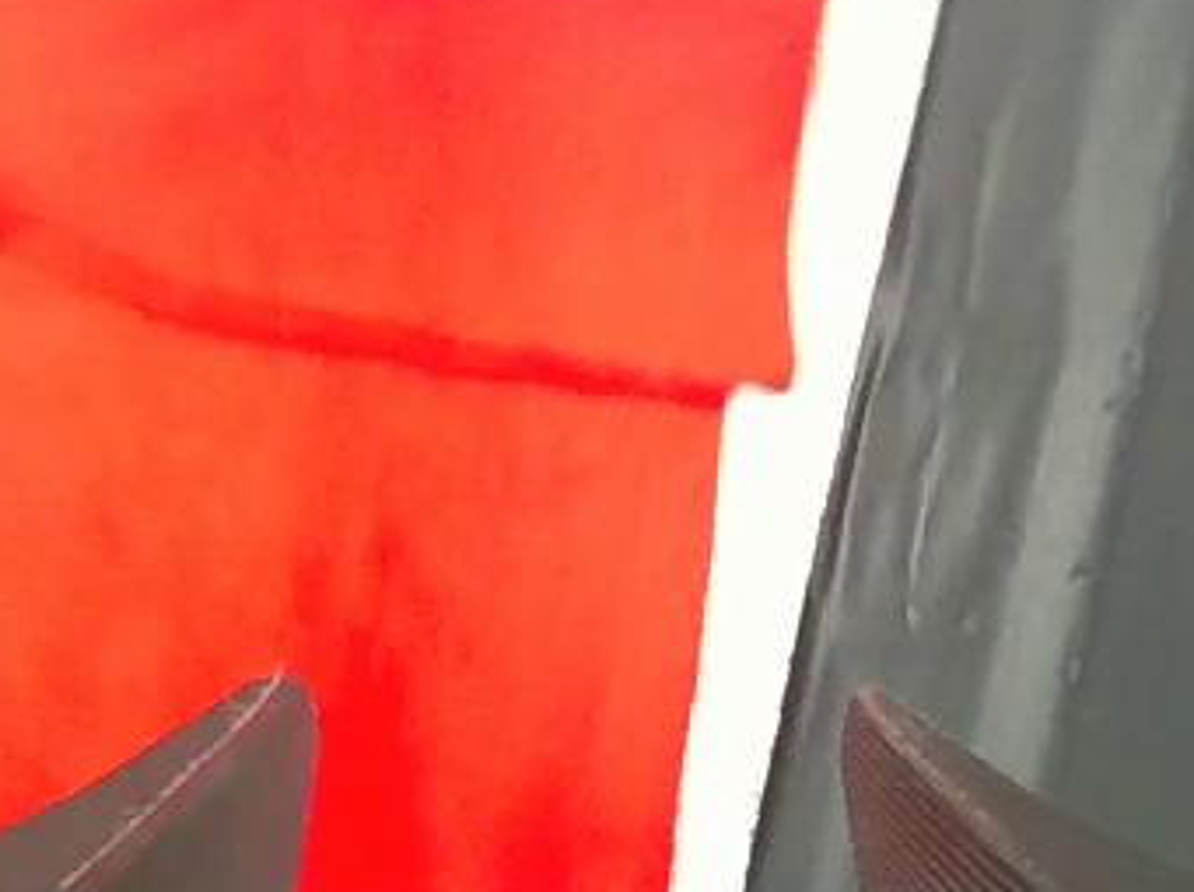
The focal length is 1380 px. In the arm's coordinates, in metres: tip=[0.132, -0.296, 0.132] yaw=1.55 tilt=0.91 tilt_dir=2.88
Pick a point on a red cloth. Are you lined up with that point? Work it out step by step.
Red cloth: pixel (127, 236)
Going straight down, the gripper lands at: (390, 638)
Offset right in the image: about -0.048 m
Offset up in the image: about 0.073 m
Image right, in the arm's axes = (cos(yaw), sin(yaw)) = (cos(1.55), sin(1.55)) = (0.021, 1.000)
Image up, in the arm's axes = (-sin(yaw), cos(yaw)) = (-1.000, 0.021)
Move = offset right * image right + offset up * image up = -0.048 * (0.021, 1.000) + 0.073 * (-1.000, 0.021) = (-0.074, -0.046) m
Target = tip + move = (0.132, -0.296) + (-0.074, -0.046) = (0.058, -0.342) m
Length of the move = sqrt((-0.074)^2 + (-0.046)^2) = 0.087 m
Lined up (within 0.02 m)? 0.087 >= 0.02, so no
